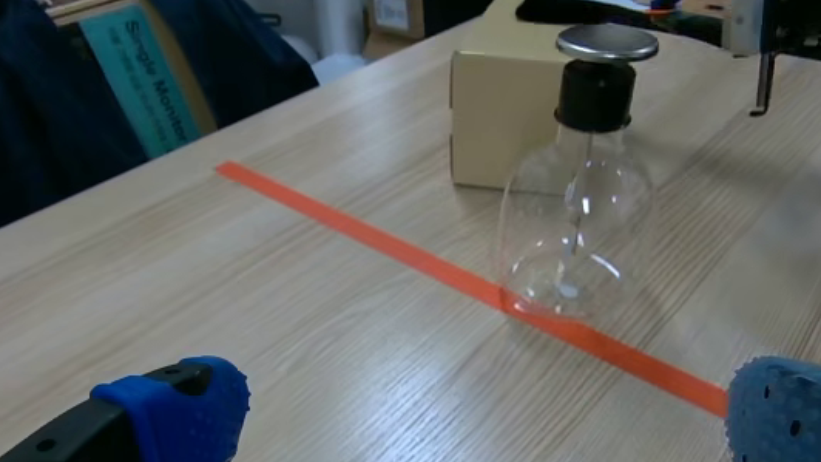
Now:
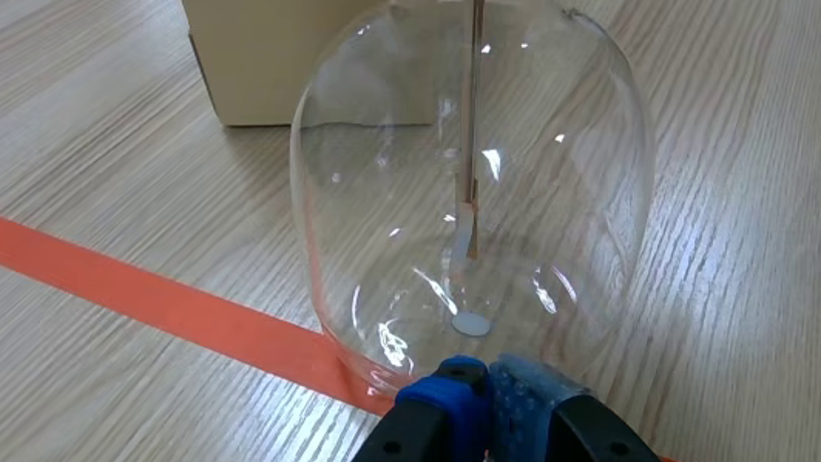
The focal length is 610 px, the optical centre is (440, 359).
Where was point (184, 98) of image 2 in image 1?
[434, 165]
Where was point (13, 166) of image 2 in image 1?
[344, 187]
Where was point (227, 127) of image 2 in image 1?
[454, 184]
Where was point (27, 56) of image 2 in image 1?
[349, 133]
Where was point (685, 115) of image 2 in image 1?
[716, 212]
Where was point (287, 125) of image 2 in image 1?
[493, 188]
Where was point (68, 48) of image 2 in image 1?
[371, 131]
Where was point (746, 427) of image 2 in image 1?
[693, 351]
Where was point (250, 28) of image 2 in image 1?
[482, 136]
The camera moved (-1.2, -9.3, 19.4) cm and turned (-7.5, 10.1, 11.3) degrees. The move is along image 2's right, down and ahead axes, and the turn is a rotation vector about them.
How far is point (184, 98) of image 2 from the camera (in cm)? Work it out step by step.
Match in image 1: (434, 165)
Lens distortion: small
Without the rotation = (434, 165) rotated by (7.5, -10.1, -11.3) degrees = (273, 84)
Parallax in x = 273 - 184 = 89 px
Pixels from centre = 273 - 440 = -167 px
Depth = (focal length · move right - pixels from centre · move ahead) / parallax = (610 · (-1.2) - (-167) · 19.4) / 89 = (-732 - (-3239.8)) / 89 = 2507.8 / 89 = 28.2 cm
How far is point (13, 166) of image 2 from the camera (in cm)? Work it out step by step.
Match in image 1: (344, 187)
Lens distortion: small
Without the rotation = (344, 187) rotated by (7.5, -10.1, -11.3) degrees = (178, 122)
Parallax in x = 178 - 13 = 165 px
Pixels from centre = 178 - 440 = -262 px
Depth = (focal length · move right - pixels from centre · move ahead) / parallax = (610 · (-1.2) - (-262) · 19.4) / 165 = (-732 - (-5082.8)) / 165 = 4350.8 / 165 = 26.4 cm
